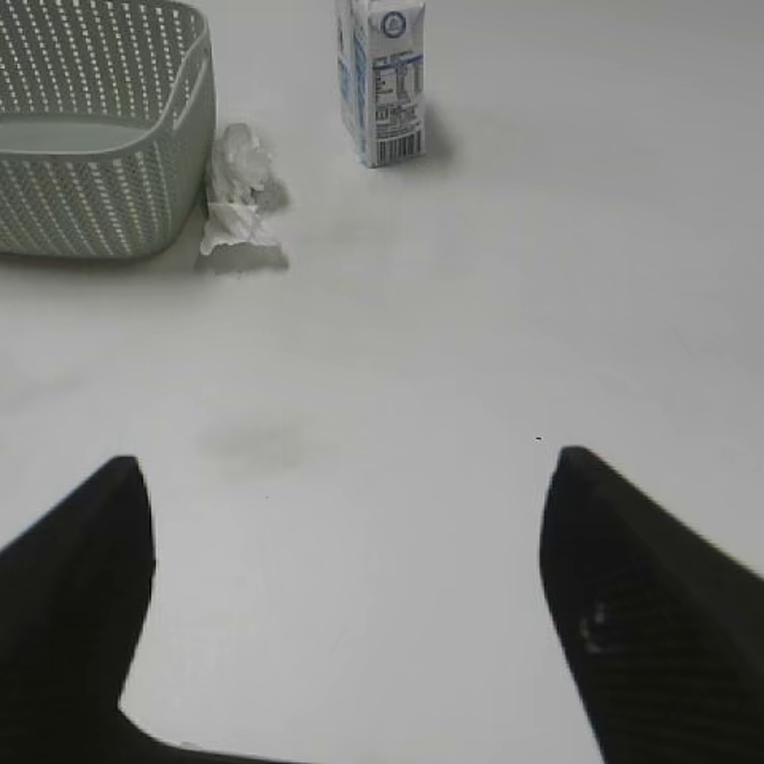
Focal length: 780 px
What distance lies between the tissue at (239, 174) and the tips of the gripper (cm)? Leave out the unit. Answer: 37.8
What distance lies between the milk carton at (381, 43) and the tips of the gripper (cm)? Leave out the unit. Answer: 37.0
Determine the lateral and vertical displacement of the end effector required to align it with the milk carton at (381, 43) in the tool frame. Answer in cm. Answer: 2.4 right / 5.0 up
